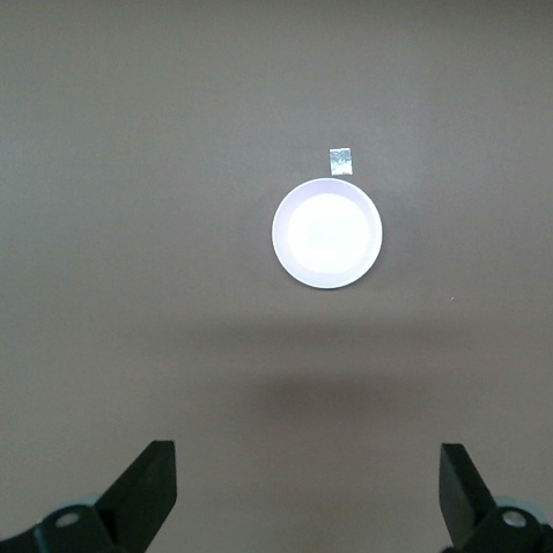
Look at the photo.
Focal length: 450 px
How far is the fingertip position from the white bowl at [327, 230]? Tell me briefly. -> 380 millimeters in a straight line.
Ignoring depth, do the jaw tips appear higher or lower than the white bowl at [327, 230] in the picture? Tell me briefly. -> The jaw tips are lower in the picture.
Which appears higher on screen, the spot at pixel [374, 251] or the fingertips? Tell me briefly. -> The spot at pixel [374, 251] is higher in the photo.
